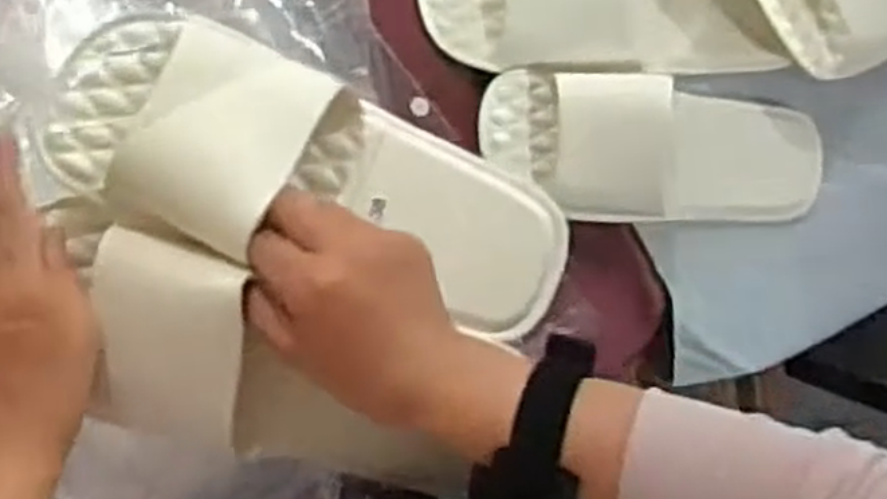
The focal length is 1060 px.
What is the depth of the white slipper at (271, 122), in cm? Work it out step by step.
Edges: (55, 80), (568, 258)
Physical span across the view ≈ 27.2 cm
Span in the image = √((568 − 55)² + (258 − 80)²) = 543 px
Depth = focal length × physical span ÷ span in the image = 1060 × 27.2 ÷ 543 = 53.1 cm
